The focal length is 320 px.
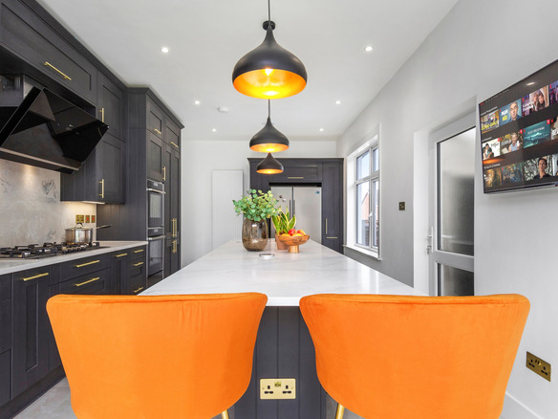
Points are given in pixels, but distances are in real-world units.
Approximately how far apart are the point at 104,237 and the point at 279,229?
2405 millimetres

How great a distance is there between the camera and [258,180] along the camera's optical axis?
5771 mm

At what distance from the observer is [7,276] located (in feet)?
5.70

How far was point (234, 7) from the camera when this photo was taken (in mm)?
2342

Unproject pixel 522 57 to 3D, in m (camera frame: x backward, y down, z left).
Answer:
(-1.71, -0.80, -1.28)

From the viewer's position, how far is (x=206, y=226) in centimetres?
618

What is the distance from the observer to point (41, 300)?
199 cm

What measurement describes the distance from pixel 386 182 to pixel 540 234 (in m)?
2.21

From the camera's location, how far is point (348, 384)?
2.65 feet

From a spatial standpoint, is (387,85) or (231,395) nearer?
(231,395)

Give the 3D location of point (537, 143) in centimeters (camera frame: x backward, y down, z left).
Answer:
(-151, -30, -120)

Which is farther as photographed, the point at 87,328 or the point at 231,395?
the point at 231,395

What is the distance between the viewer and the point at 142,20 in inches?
98.3

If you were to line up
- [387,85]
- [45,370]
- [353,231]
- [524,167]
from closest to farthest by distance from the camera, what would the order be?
[524,167], [45,370], [387,85], [353,231]

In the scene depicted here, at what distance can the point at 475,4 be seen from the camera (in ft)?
6.84

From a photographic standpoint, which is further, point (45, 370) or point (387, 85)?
point (387, 85)

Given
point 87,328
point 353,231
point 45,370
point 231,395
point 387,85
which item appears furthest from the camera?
point 353,231

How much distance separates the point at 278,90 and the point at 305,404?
1.43 m

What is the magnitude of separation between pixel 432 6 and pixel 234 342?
8.75 ft

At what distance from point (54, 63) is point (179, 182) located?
276 cm

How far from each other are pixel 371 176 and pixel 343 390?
4.12 metres

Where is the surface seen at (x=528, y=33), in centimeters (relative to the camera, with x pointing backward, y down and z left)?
(-166, -90, -128)

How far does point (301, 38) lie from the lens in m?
2.75
